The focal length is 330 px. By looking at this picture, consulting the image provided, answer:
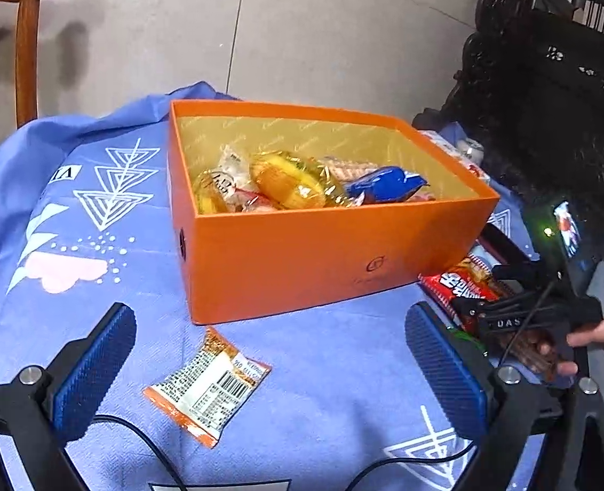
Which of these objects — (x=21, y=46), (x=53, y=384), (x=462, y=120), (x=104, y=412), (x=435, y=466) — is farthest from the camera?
(x=462, y=120)

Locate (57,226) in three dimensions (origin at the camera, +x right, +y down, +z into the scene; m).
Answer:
(-0.270, -0.016, 0.292)

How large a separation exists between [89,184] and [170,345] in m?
0.259

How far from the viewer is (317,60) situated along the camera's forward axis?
54.7 centimetres

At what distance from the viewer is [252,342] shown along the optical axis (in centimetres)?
26.5

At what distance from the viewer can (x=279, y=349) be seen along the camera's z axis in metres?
0.267

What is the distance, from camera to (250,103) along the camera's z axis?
36.4 centimetres

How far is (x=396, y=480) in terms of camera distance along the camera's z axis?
0.195 m

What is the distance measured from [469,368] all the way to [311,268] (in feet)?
0.615

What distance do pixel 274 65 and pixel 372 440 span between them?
57.9cm

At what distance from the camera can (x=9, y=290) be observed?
0.713 ft

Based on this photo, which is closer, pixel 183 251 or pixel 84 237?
pixel 183 251

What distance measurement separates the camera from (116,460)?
0.159 meters

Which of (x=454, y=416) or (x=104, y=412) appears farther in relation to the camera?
(x=104, y=412)

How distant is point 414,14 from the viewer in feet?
1.703

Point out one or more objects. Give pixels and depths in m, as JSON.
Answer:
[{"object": "pale tiled wall", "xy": [179, 24], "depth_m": 0.430}, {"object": "worktop cloth", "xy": [72, 305], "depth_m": 0.234}, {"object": "blue patterned cloth", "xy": [328, 396], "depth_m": 0.243}]

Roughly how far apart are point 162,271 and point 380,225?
0.664 feet

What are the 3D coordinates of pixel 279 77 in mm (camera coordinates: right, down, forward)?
(-38, -309, 551)
